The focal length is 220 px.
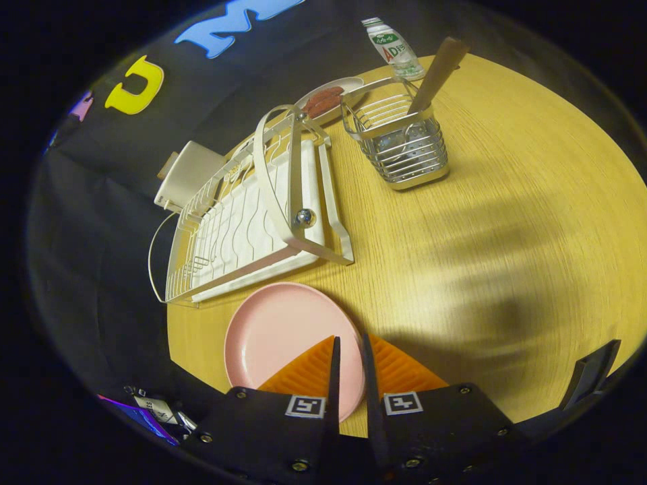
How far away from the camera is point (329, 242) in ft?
0.784

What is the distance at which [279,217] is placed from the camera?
148 millimetres

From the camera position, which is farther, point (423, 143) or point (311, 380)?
point (423, 143)

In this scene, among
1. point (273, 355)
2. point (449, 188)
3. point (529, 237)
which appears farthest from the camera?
point (273, 355)

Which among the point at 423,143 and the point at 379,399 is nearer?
the point at 379,399

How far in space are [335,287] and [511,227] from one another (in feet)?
0.569

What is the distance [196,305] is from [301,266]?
33.7 centimetres

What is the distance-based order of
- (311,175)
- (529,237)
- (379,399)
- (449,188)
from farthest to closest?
(311,175), (449,188), (529,237), (379,399)

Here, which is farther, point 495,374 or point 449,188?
point 449,188

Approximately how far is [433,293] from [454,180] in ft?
0.408

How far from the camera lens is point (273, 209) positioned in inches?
5.87

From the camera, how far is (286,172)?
0.352 meters

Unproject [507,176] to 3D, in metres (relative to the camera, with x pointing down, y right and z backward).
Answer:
(-0.074, 0.166, -0.142)

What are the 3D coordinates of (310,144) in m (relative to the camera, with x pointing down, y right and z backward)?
(-0.176, -0.025, -0.316)

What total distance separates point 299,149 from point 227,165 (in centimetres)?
21.0

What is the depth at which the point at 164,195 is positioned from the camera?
0.452 meters

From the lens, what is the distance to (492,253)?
5.23 inches

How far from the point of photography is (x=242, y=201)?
0.413 m

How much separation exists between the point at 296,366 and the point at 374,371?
1.58 inches

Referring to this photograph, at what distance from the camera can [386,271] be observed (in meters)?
0.186

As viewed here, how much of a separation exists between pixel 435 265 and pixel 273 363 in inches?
8.19

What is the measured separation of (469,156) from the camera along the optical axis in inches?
6.85

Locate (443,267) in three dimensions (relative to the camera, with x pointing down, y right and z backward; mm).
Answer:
(22, 94, -155)
